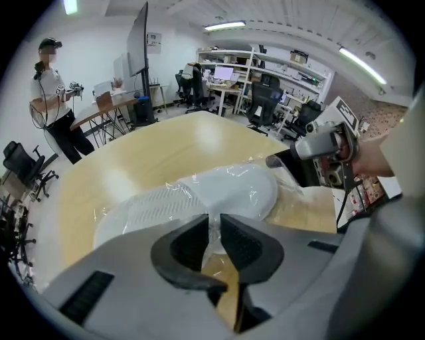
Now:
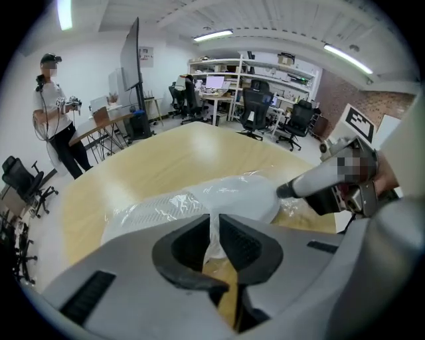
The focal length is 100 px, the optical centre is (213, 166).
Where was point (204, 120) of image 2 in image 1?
[210, 111]
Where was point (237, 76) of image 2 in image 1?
[247, 69]
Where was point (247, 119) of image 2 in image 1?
[254, 113]
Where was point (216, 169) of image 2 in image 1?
[219, 162]
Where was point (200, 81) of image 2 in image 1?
[208, 71]
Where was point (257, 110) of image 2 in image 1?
[265, 106]
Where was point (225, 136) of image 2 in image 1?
[230, 129]
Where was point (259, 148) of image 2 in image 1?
[265, 144]
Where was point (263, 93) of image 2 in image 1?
[272, 89]
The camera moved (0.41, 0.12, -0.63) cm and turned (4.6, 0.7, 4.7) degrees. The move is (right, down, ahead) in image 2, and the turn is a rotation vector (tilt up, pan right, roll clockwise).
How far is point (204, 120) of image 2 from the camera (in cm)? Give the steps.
Match in image 1: (210, 111)
Lens distortion: too large to triangulate
Estimated depth ≈ 262.9 cm
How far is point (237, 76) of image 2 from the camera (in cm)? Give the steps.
Match in image 1: (247, 69)
Lens distortion: too large to triangulate
Estimated depth ≈ 225.1 cm
